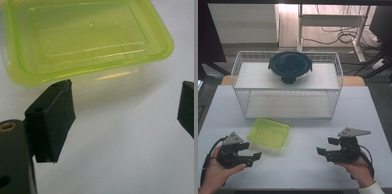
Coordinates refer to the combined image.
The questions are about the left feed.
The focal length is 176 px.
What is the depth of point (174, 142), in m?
0.184
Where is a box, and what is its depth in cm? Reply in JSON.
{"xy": [82, 38], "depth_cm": 21.7}
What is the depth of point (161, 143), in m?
0.181
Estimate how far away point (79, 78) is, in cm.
19.4
